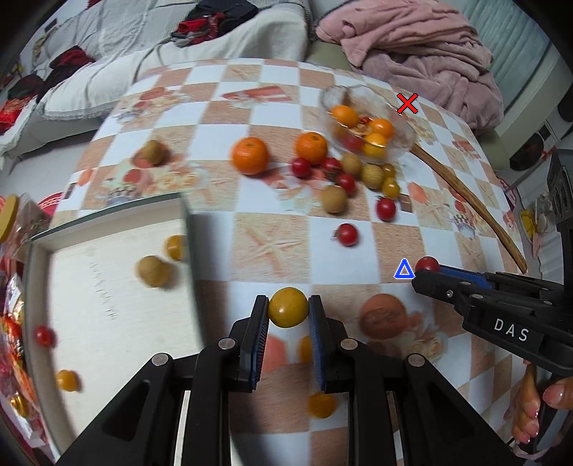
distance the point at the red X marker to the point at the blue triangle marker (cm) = 36.2
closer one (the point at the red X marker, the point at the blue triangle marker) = point at the blue triangle marker
